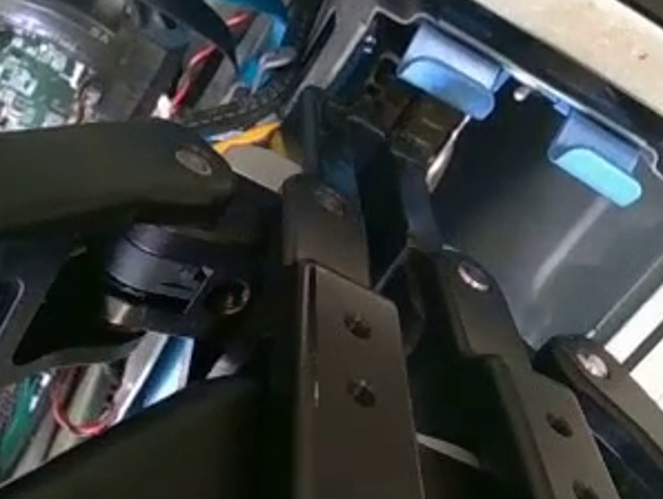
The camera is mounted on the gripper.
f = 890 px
What depth does the camera see the surface at (x=274, y=110) at?
Options: 17.7 centimeters | 8.4 centimeters
=> 17.7 centimeters
What depth does the camera see the surface at (x=294, y=112) at?
Options: 29.8 centimeters | 15.3 centimeters | 58.2 centimeters
=> 15.3 centimeters
What depth does the camera see the surface at (x=125, y=192) at?
Options: 20.1 centimeters | 9.9 centimeters | 4.9 centimeters | 40.7 centimeters
=> 9.9 centimeters
What depth does the camera see the surface at (x=412, y=239) at?
Options: 20.5 centimeters | 13.2 centimeters
=> 13.2 centimeters
